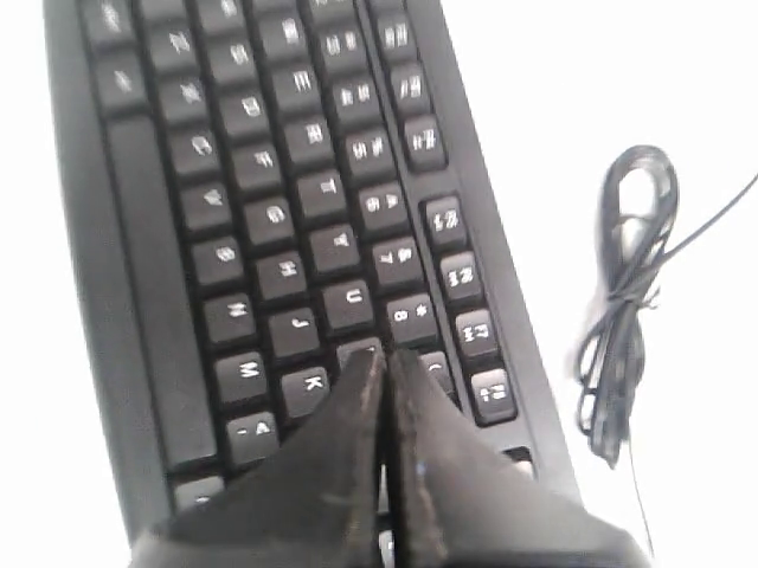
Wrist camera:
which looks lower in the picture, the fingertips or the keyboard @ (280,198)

the fingertips

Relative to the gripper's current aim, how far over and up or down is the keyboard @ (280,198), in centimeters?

3.3 centimeters to the left and 2.6 centimeters up

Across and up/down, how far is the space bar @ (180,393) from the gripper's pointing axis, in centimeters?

6.3 centimeters to the left and 2.9 centimeters down

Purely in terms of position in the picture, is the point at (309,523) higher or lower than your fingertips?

lower

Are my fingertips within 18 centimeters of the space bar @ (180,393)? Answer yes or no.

yes

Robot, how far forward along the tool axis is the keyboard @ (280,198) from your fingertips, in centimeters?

8.8 centimeters

